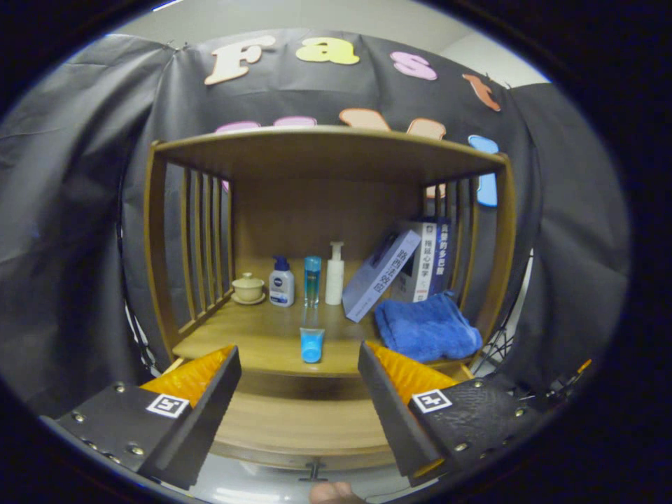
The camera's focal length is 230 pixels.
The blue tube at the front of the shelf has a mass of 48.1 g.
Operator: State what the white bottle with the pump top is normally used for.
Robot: dispensing liquid, such as soap or lotion
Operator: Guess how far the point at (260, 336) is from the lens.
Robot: 15.1 inches
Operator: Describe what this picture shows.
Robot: A two-jaw gripper faces a wooden shelf holding a lidded cup, several bottles, a blue tube, some books and a blue cloth, with colourful letters on a black backdrop behind it.
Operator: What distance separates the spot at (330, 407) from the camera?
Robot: 12.7 inches
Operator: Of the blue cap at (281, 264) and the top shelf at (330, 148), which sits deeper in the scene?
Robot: The blue cap
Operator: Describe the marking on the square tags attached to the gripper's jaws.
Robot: black and white blocky code pattern
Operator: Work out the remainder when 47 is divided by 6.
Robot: 5
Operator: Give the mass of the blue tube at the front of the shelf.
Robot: 48.1 g
